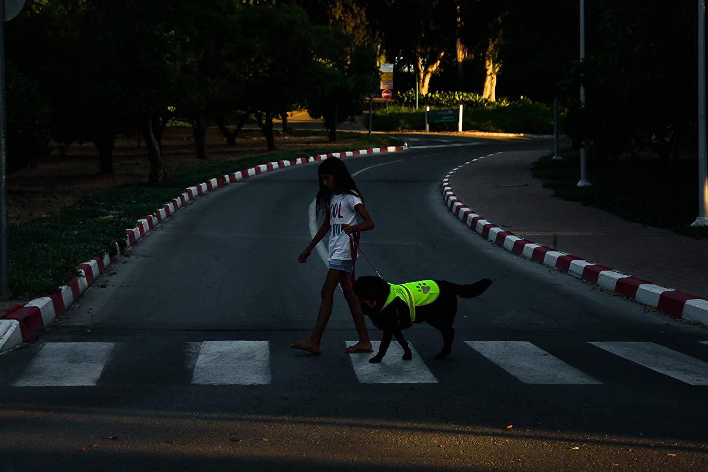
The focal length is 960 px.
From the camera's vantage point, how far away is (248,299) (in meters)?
10.7

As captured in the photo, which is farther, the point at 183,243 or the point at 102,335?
the point at 183,243

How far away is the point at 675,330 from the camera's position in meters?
9.28

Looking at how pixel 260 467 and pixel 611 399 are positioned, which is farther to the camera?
pixel 611 399

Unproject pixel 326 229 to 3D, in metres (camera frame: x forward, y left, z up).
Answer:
(8.21, 0.24, 0.05)

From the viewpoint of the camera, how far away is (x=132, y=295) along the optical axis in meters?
11.1

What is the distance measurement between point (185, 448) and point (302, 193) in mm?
19798

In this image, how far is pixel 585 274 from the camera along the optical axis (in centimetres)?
1227

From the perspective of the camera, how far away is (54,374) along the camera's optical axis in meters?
7.13

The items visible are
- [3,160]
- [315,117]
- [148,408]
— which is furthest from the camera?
[315,117]

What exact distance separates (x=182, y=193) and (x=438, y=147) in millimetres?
24367

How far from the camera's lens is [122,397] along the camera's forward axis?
6418 millimetres

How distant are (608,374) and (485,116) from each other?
54318mm

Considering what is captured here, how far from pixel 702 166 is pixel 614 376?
32.9 ft

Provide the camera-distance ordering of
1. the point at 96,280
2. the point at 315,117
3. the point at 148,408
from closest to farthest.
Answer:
the point at 148,408, the point at 96,280, the point at 315,117

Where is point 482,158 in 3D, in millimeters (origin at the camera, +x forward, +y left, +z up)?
(37344, -4985, 3002)

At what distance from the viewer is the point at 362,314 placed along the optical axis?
796 centimetres

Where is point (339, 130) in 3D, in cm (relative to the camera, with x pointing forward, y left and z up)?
(5750, 89, 635)

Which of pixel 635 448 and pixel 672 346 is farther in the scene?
pixel 672 346

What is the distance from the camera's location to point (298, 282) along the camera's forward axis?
11883mm

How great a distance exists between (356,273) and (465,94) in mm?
55038

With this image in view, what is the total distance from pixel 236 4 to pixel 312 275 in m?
24.3

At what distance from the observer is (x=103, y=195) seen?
2266 cm
